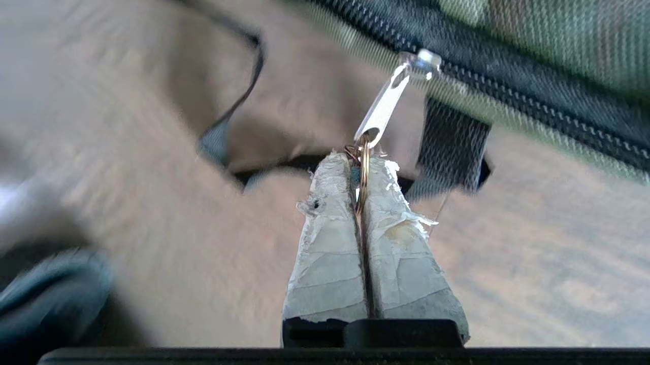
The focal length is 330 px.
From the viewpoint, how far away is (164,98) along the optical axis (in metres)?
0.312

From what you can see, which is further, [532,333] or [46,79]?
[46,79]

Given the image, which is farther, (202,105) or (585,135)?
(202,105)

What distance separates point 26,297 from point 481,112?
452 millimetres

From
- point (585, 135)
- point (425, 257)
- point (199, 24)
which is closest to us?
point (425, 257)

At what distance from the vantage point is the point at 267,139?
0.281 m

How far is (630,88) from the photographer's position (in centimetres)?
18.2

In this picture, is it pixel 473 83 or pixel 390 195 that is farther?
pixel 473 83

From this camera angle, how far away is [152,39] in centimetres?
29.7

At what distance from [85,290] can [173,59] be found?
0.297 m

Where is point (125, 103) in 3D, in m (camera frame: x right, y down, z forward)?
(-0.206, -0.083, 0.333)

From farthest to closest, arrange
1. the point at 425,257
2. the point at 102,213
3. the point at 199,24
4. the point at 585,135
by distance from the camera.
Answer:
the point at 102,213, the point at 199,24, the point at 585,135, the point at 425,257

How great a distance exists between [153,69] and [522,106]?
0.310 m

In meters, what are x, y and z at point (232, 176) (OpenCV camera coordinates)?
(-0.088, -0.007, 0.307)

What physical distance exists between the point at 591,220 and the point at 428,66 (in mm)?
144

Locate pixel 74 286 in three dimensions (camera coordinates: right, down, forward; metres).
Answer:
(-0.289, 0.117, 0.373)

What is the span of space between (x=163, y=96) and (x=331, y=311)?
30.8cm

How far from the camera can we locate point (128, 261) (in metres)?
0.410

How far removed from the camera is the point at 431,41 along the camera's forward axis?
0.681 feet

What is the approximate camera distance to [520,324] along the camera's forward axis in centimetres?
24.4

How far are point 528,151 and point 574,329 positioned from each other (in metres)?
0.135

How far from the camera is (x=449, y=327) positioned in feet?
0.209

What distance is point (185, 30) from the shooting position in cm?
28.1
